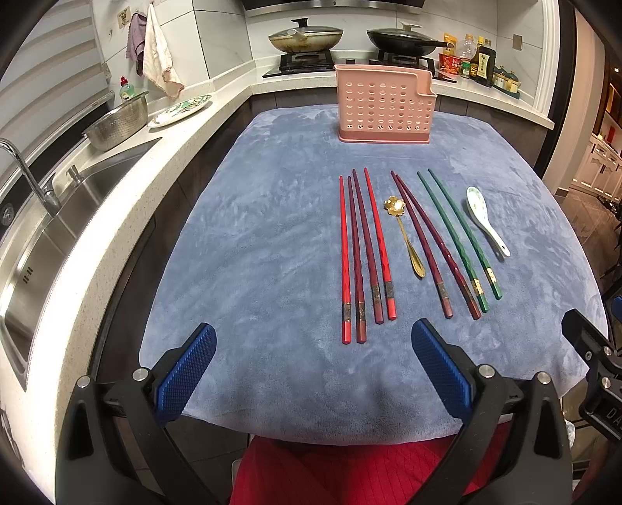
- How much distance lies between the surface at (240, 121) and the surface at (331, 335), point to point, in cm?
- 69.8 cm or so.
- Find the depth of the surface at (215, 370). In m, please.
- I'd say 0.199 m.
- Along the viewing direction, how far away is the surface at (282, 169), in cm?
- I'd say 37.8 cm.
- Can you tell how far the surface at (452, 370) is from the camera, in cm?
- 6.8 cm from the camera.
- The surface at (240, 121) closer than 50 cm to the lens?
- No
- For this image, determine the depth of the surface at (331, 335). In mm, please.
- Approximately 212 mm.
